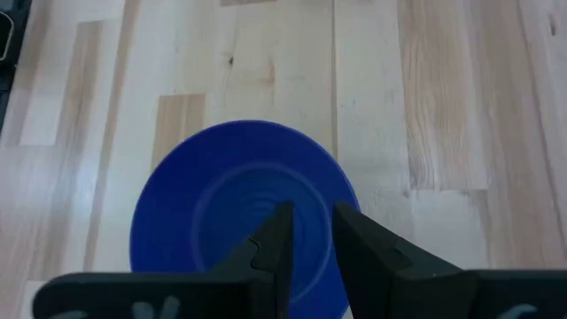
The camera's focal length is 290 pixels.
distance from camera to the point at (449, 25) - 19.4 cm
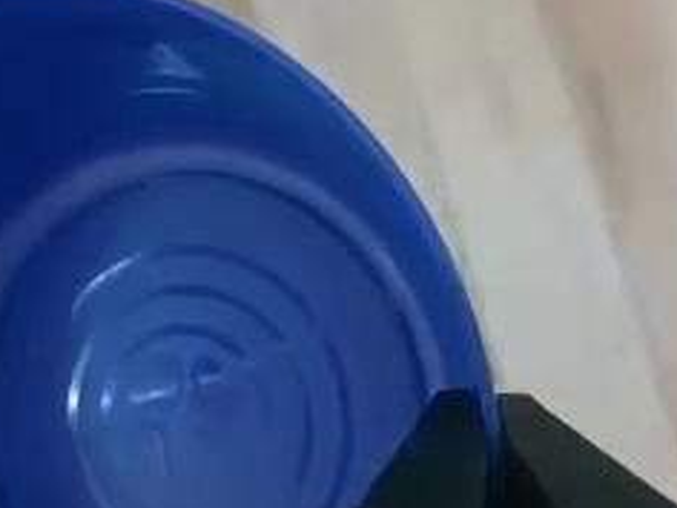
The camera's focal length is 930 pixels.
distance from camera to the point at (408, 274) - 13.5 cm
